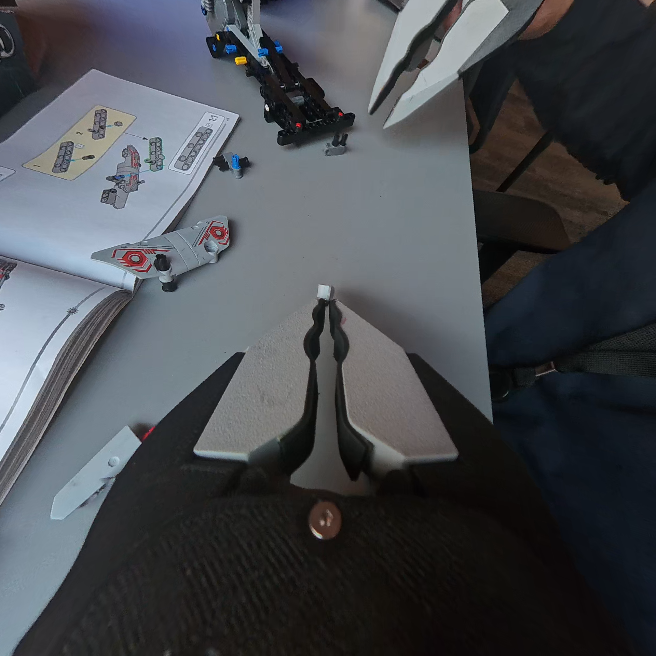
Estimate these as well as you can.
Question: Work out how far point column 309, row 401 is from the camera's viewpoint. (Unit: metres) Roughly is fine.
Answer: 0.08 m

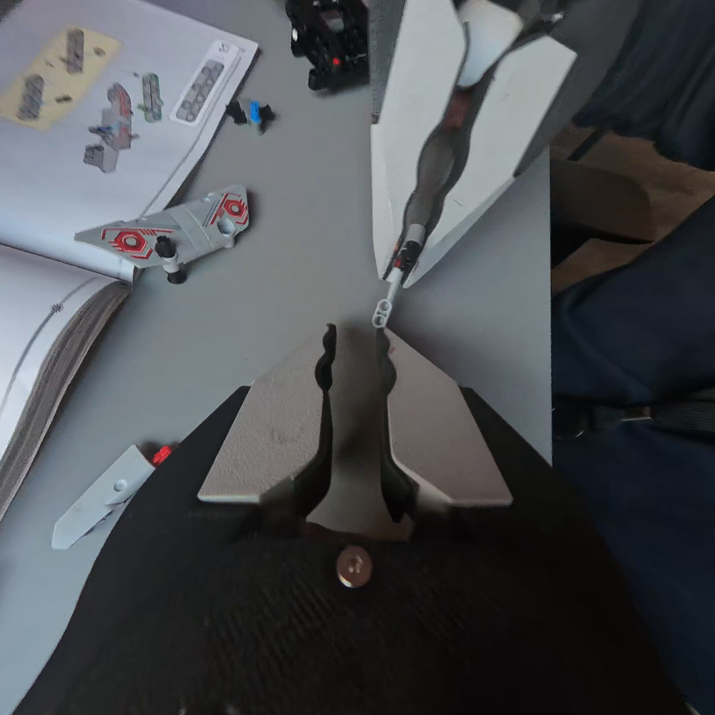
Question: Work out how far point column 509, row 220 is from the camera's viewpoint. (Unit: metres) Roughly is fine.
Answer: 0.21 m

